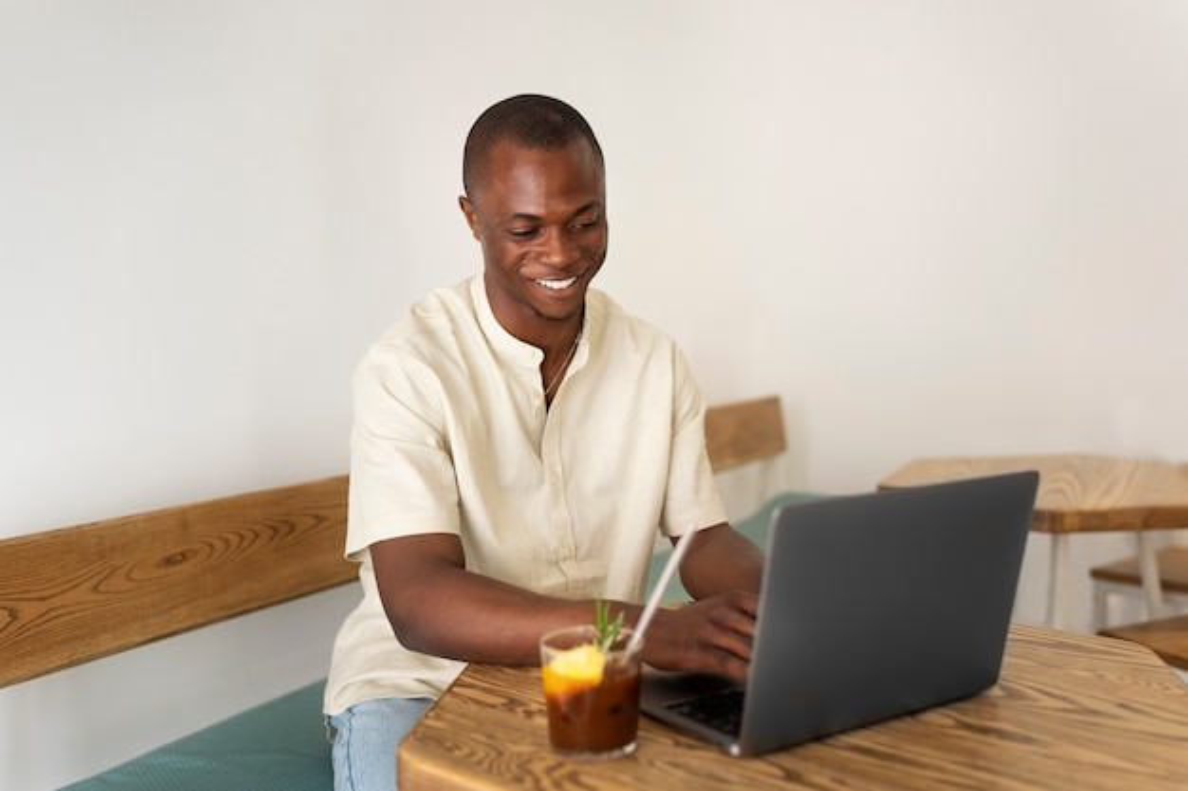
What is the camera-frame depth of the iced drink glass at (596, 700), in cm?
98.2
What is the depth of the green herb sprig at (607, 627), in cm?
101.2
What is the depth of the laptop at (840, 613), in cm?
101.7
